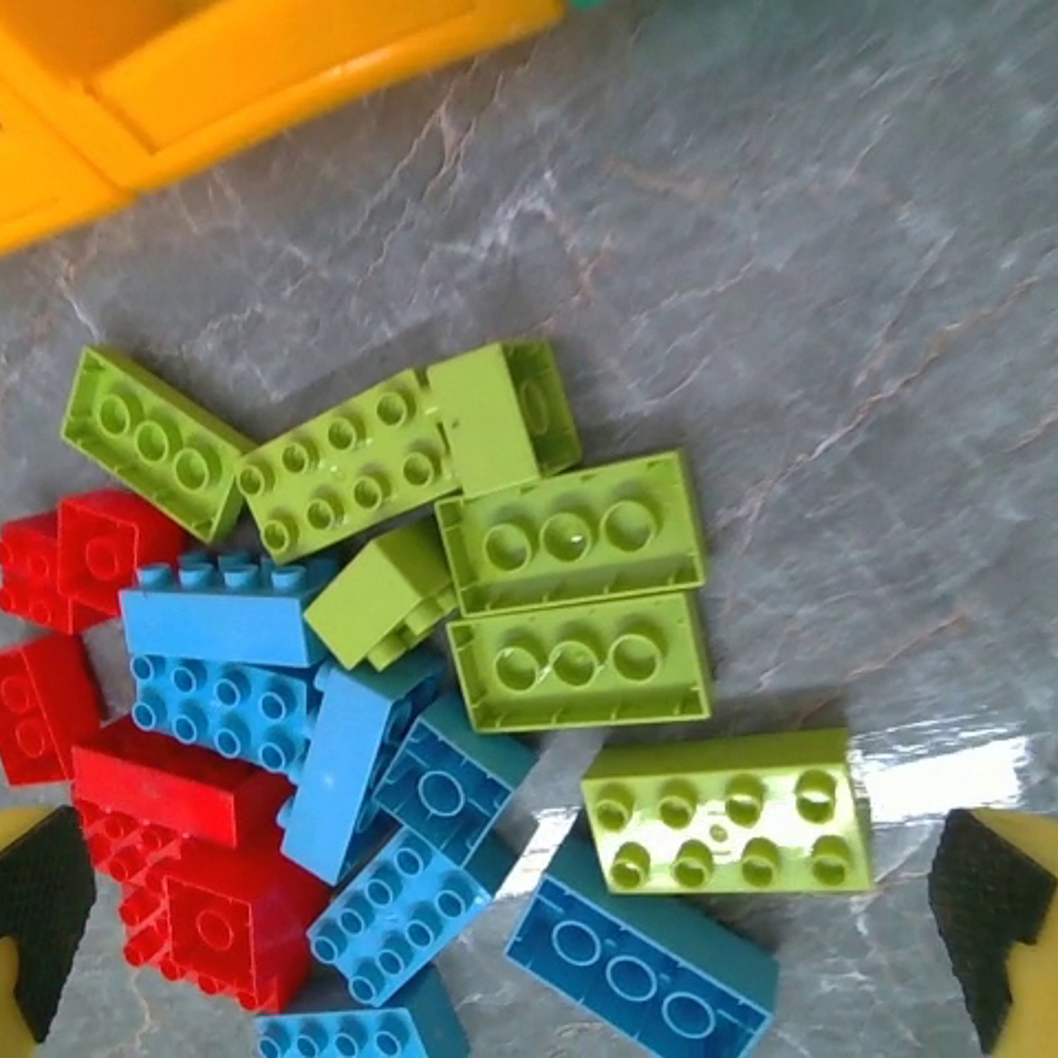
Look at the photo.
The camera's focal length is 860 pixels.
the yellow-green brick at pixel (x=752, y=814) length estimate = 6.1 cm.
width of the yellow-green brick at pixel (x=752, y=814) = 3.5 cm.
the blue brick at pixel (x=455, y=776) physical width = 3.1 cm.
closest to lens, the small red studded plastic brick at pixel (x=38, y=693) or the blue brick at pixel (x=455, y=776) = The blue brick.
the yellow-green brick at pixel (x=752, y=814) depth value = 19.9 cm.
